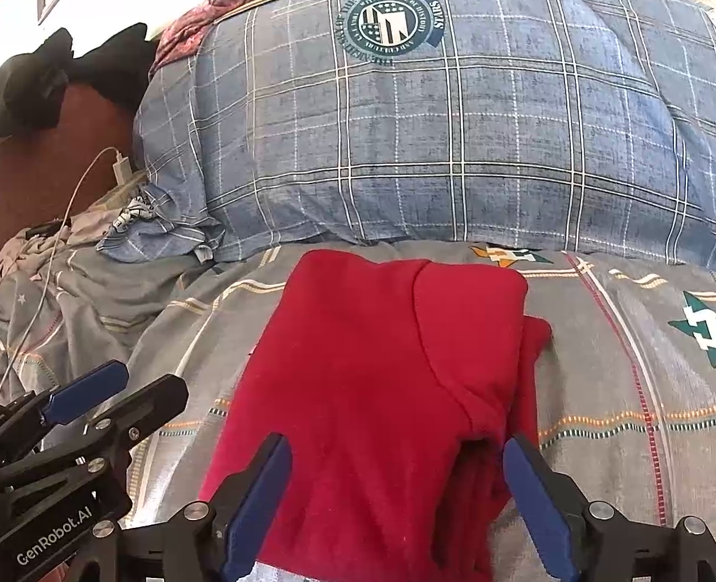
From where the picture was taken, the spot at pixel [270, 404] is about 7.2 inches away.
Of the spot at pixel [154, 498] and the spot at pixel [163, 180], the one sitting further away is the spot at pixel [163, 180].
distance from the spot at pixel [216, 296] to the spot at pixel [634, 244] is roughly 21.6 inches
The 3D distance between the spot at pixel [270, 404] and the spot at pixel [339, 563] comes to 3.7 inches.
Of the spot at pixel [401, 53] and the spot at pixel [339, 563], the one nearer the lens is the spot at pixel [339, 563].
